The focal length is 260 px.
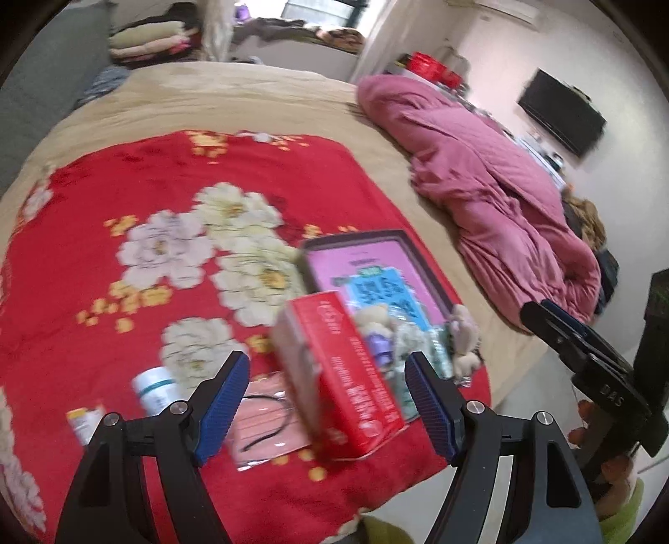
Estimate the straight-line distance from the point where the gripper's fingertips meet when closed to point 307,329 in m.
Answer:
0.129

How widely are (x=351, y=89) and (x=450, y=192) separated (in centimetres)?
119.3

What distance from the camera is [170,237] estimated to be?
35.0 centimetres

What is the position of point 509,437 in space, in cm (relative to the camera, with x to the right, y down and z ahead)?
(6.1, 5.1, 6.0)

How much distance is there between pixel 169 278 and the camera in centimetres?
31.6

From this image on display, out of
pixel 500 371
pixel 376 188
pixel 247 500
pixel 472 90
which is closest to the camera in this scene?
pixel 247 500

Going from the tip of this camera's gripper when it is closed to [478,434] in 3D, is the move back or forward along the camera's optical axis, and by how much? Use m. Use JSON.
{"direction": "back", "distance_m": 0.071}

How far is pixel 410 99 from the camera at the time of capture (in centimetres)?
78.3

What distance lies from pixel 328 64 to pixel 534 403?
352.2 centimetres

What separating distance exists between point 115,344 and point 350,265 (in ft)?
1.250

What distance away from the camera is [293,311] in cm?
26.4

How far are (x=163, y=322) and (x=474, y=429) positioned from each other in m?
0.339

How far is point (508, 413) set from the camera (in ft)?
3.153

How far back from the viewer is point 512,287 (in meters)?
0.493

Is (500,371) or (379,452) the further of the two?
(500,371)

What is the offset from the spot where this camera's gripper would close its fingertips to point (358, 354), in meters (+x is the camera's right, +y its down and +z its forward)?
(0.030, 0.036, 0.134)

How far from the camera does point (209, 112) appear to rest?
604mm

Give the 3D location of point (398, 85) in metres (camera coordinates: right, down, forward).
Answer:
(0.273, -0.801, 0.771)

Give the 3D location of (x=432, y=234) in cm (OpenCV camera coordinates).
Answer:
(25.8, -13.2, 60.5)

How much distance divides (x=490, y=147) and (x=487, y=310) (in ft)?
2.064

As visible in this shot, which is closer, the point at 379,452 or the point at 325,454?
the point at 325,454

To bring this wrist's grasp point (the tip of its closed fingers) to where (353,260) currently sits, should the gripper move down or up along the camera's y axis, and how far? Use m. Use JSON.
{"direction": "up", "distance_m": 0.080}

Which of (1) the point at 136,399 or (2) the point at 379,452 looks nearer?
(1) the point at 136,399

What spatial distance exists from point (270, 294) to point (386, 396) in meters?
0.206

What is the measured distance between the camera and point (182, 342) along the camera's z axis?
0.276 m

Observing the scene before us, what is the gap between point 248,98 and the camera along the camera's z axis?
0.748 metres

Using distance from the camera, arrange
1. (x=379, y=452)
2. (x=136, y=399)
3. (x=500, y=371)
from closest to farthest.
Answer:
(x=136, y=399) → (x=379, y=452) → (x=500, y=371)
